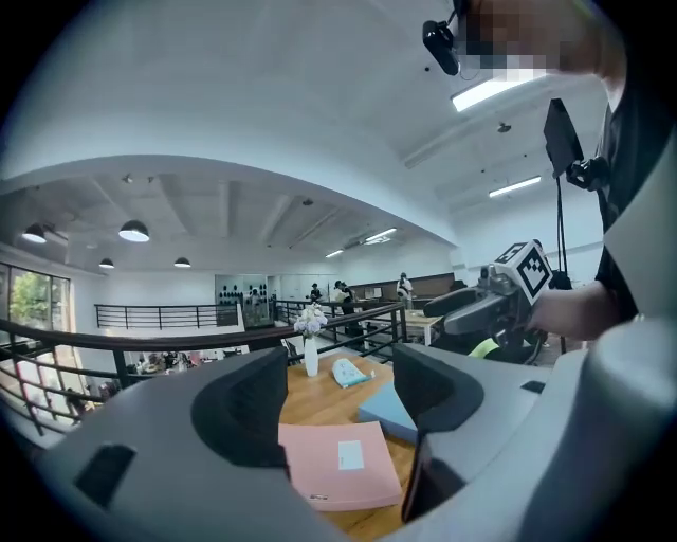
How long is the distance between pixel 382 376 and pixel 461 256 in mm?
4807

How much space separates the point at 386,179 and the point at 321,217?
9.892 ft

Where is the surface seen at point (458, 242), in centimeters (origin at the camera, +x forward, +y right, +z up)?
(407.0, 350.7, 79.3)

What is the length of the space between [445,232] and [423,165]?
1.615 meters

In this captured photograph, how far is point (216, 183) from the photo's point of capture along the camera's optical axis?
2.736 meters

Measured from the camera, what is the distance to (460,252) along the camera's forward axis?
405.1 cm

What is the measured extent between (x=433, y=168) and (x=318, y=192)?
283.7cm

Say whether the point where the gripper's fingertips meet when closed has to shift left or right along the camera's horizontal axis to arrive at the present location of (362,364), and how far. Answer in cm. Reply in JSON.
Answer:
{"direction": "right", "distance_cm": 12.9}

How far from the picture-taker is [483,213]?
3522 millimetres

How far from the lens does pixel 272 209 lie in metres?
4.236

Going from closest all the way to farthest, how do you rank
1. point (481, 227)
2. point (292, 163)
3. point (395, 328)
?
point (292, 163)
point (395, 328)
point (481, 227)

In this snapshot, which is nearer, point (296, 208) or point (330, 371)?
point (330, 371)

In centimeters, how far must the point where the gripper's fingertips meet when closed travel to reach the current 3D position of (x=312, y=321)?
71.1

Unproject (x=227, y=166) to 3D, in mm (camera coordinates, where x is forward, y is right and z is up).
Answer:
(867, -781, 720)

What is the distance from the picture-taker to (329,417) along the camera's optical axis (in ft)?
1.489

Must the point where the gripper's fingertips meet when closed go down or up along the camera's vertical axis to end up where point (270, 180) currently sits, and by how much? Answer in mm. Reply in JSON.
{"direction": "up", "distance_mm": 758}

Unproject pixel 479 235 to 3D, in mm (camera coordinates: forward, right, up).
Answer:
(3667, 3995, 979)

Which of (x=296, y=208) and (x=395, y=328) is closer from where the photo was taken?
(x=395, y=328)

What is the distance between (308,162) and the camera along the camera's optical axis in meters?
1.256

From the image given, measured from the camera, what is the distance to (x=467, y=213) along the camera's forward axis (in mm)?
3893

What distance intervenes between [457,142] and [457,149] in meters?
0.324

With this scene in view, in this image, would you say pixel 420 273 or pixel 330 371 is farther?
pixel 420 273

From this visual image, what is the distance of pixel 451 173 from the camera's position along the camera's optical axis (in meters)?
2.751

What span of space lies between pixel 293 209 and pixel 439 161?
3.675 metres

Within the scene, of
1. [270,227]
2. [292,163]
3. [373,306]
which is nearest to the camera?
[292,163]

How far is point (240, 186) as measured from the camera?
309.1 centimetres

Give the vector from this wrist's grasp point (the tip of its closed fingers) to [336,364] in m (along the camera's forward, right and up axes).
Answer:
(0.684, -0.024, -0.463)
